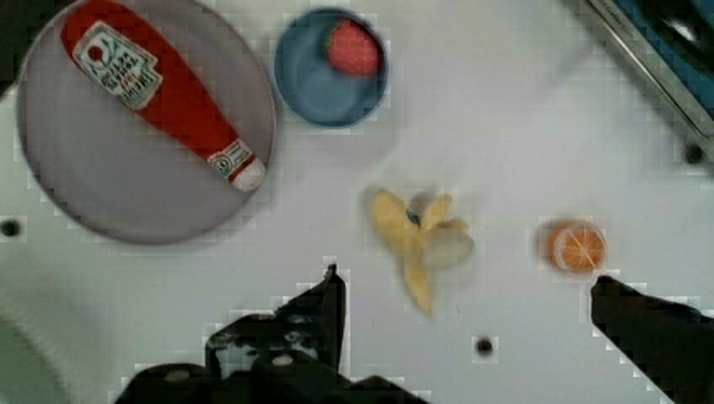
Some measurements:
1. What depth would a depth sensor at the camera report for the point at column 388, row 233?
About 545 millimeters
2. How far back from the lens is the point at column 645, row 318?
About 140 millimeters
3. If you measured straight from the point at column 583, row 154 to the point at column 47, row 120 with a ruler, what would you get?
About 558 millimeters
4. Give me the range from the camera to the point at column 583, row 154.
About 559 millimeters
